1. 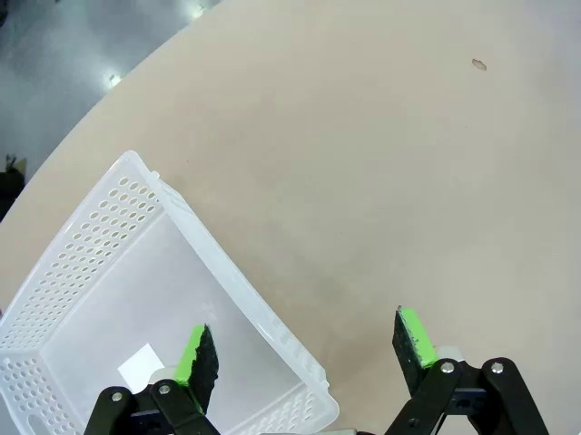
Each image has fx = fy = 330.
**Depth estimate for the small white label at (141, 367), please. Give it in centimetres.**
25.5 cm

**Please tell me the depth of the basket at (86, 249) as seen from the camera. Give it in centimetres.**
23.7 cm

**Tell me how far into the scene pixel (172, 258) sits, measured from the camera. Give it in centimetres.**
26.5 cm

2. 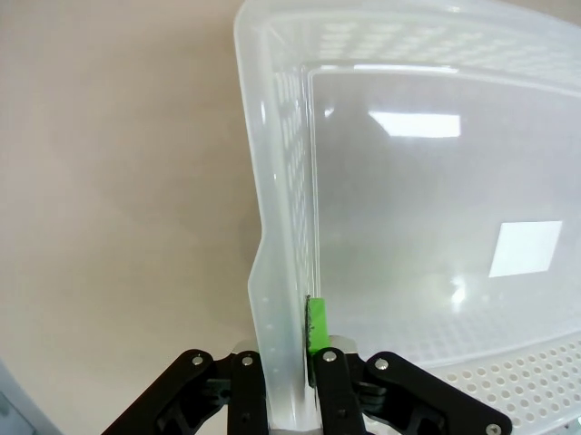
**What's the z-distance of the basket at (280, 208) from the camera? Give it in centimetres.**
9.6 cm

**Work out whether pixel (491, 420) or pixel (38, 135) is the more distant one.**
pixel (38, 135)

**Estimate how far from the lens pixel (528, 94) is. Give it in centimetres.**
13.5 cm

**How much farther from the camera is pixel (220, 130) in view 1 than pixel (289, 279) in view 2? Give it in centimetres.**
17.4 cm

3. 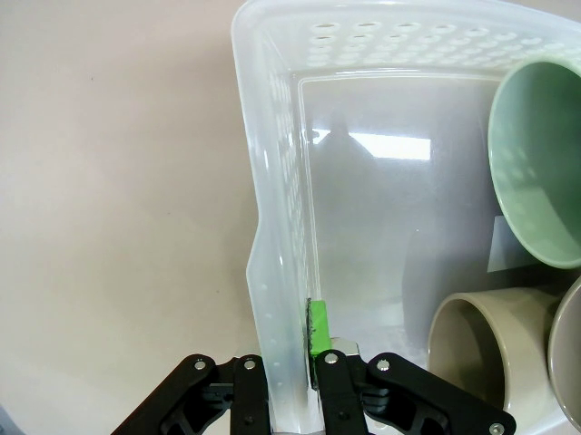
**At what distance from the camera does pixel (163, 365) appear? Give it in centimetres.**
21.1 cm

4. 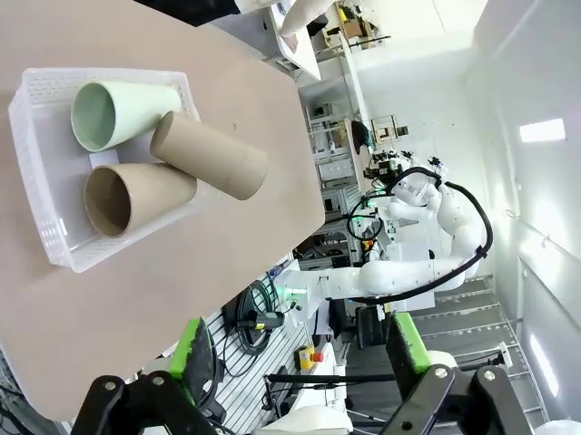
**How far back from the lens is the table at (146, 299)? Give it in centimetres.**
42.6 cm

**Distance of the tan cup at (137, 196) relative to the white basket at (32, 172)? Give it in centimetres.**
12.8 cm

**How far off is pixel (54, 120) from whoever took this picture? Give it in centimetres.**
32.0 cm

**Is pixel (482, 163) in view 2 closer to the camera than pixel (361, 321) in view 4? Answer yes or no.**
yes

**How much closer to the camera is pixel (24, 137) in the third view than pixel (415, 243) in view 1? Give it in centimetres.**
7.1 cm

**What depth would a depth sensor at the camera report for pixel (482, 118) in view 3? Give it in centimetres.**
14.9 cm

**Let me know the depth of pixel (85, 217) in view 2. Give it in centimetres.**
16.7 cm

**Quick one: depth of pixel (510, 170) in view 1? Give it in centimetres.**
22.7 cm

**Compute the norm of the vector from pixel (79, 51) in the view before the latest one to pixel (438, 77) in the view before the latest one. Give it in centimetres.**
19.6 cm

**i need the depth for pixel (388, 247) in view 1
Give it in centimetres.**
23.6 cm

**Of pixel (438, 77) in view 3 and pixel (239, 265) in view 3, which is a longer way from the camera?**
pixel (239, 265) in view 3

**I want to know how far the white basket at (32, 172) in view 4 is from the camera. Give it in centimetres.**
27.4 cm

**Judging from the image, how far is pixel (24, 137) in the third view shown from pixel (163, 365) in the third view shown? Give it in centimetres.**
18.8 cm

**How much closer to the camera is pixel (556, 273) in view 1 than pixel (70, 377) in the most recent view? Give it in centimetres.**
8.1 cm

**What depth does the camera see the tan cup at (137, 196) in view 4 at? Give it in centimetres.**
34.1 cm

